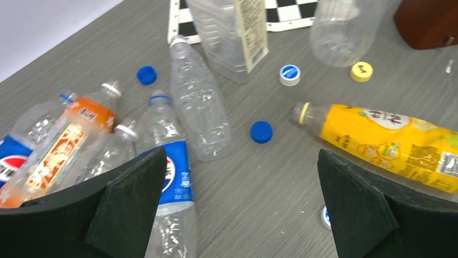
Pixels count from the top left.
To crop this photo so the yellow bottle located at column 440, row 157 stays in but the blue cap located at column 261, row 131 is cut off, which side should I trim from, right or left?

left

Compared with the yellow bottle located at column 440, row 157, which side edge of the frame is the slim bottle located at column 82, row 126 farther from, right or left?

right

Which way would a fan aimed from the blue cap located at column 261, row 131 at the slim bottle located at column 82, row 126 push the air, left or right as seen by the camera?

left

